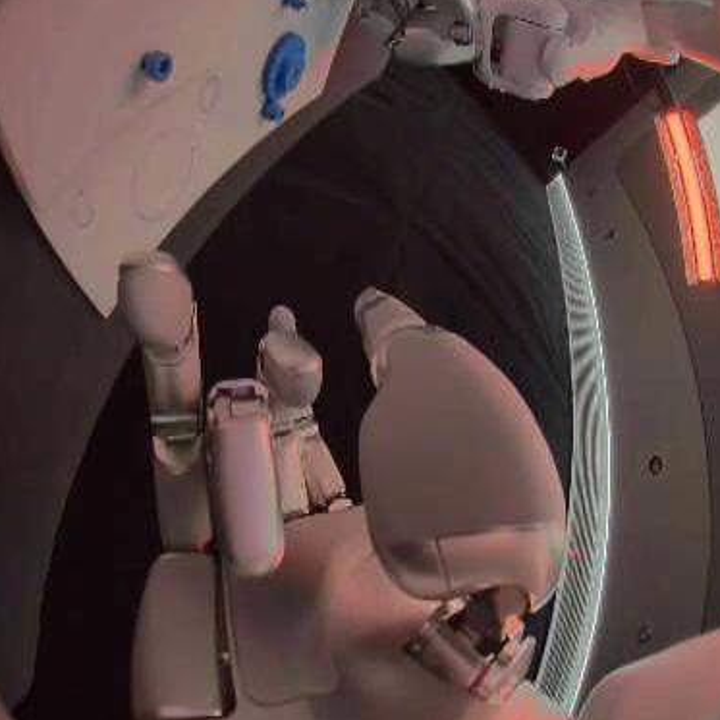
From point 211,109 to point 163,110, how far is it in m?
0.055

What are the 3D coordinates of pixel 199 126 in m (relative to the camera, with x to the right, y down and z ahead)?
(-0.129, -0.152, 0.154)

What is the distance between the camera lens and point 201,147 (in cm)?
17.3

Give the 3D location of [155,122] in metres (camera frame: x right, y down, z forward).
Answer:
(-0.134, -0.125, 0.111)

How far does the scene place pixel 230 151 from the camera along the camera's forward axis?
0.219m

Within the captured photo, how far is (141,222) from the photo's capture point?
0.151m

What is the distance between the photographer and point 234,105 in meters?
0.177

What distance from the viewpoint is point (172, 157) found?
146mm

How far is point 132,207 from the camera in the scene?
13.2 centimetres

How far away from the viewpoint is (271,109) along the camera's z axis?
0.220 meters

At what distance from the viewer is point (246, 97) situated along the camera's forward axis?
185 millimetres

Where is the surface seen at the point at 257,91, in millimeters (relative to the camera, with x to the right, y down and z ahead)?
(-101, -215, 194)

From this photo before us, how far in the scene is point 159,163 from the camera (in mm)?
136
